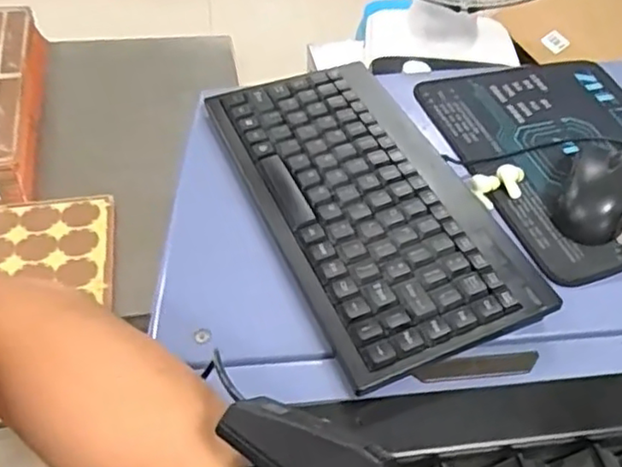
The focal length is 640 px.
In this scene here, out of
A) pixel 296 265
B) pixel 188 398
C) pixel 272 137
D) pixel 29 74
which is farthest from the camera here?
pixel 29 74

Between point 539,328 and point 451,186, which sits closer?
point 539,328

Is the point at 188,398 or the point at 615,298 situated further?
the point at 615,298

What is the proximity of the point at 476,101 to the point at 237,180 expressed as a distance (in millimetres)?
243

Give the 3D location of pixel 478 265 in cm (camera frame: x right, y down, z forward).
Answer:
(11.3, 2.1, 42.0)

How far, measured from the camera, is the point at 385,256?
427 mm

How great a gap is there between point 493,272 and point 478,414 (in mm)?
93

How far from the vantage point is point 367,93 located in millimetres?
539

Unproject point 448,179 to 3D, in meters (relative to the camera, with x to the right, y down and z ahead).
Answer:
(0.106, -0.041, 0.477)

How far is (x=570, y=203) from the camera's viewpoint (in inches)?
18.77

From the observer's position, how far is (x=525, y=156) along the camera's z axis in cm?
53.3

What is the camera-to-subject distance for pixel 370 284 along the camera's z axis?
0.412 m

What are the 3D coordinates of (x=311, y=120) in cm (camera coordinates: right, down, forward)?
(0.3, -9.2, 52.0)

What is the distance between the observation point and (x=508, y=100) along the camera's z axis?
1.939 feet

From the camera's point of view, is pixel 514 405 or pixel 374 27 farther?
pixel 374 27

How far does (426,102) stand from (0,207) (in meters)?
0.568

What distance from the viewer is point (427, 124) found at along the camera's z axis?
566 millimetres

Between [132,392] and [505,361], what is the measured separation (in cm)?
22.4

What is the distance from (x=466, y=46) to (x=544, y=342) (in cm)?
77.8

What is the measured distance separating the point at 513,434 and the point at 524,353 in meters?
0.056

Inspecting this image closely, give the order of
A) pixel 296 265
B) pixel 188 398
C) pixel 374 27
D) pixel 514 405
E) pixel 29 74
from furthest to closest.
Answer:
pixel 374 27, pixel 29 74, pixel 296 265, pixel 514 405, pixel 188 398

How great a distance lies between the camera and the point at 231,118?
1.745ft

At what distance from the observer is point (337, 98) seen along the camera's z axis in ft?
1.764
